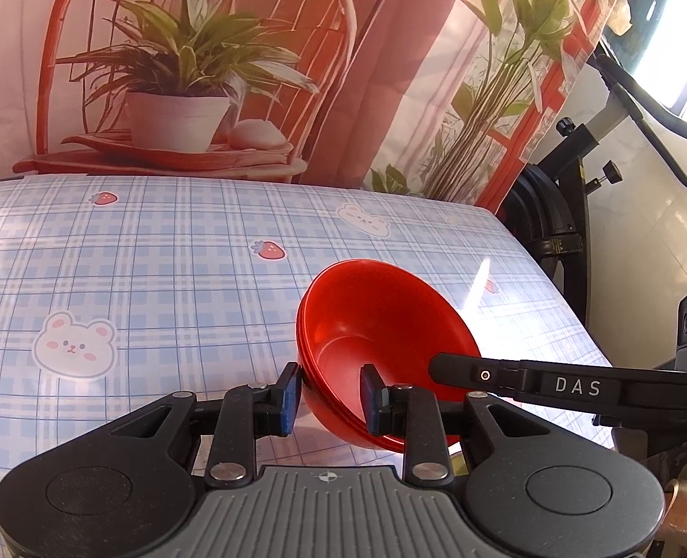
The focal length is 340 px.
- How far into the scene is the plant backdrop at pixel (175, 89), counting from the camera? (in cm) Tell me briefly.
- Looks like 34.5 centimeters.
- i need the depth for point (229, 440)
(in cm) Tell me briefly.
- I'd say 6.8 centimeters.
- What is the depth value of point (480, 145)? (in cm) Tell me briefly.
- 60.5 centimeters or so.
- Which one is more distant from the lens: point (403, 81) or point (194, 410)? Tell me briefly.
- Point (403, 81) is farther.
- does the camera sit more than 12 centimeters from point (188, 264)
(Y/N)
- Y
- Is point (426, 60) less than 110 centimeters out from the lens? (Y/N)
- Y
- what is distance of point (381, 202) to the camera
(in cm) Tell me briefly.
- I'd estimate 46.0 centimeters.
